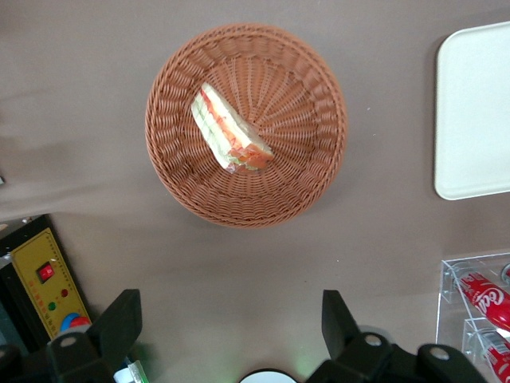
1. How wide should I open the fingers to get around the basket at (279, 84)?
A. 39 inches
B. 6 inches
C. 21 inches
D. 11 inches
D.
2. In this picture, how far from the camera is the basket at (279, 84)?
A. 10 inches
B. 18 inches
B.
